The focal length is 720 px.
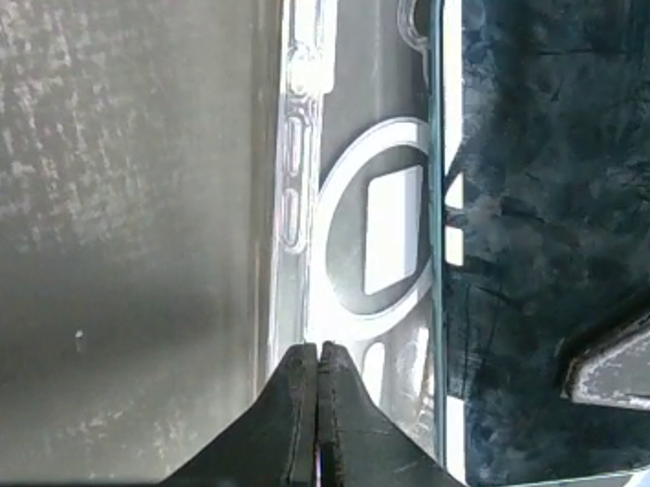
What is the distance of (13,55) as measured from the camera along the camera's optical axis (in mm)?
104

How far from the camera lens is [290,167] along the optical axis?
0.491 feet

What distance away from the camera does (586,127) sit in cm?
16.9

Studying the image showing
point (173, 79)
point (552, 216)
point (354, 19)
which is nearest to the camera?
point (173, 79)

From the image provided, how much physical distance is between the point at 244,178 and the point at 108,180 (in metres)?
0.030

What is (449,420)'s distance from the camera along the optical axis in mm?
197

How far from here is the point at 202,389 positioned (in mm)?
148

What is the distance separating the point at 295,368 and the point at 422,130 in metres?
0.077

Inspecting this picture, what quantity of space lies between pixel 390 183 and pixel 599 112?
0.167 feet

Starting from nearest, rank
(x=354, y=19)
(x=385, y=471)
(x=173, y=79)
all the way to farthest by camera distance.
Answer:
(x=385, y=471) → (x=173, y=79) → (x=354, y=19)

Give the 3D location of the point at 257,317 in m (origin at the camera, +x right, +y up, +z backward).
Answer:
(-0.015, -0.016, -0.154)

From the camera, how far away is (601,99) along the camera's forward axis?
0.546 ft

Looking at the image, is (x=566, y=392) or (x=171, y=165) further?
(x=566, y=392)

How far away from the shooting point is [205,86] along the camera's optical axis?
0.427 ft

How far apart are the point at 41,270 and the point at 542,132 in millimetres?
115

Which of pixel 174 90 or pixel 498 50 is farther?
pixel 498 50

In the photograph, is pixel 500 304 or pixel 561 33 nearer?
pixel 561 33

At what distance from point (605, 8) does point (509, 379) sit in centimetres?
9.6

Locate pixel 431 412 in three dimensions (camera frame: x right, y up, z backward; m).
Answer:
(0.032, -0.051, -0.212)

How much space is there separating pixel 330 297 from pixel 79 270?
66mm

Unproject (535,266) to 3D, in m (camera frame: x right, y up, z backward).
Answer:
(0.053, -0.006, -0.183)

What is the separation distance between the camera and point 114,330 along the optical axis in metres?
0.129

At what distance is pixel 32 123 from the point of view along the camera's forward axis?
0.357 feet
